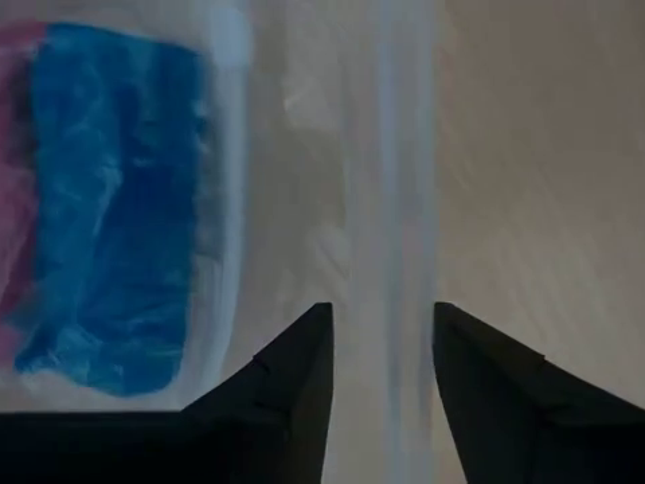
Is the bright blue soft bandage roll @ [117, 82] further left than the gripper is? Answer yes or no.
yes
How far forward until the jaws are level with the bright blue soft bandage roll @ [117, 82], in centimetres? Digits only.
3.4
